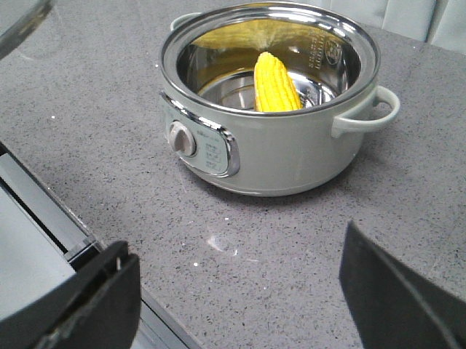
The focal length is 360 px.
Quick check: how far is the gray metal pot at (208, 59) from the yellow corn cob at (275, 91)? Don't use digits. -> eleven centimetres
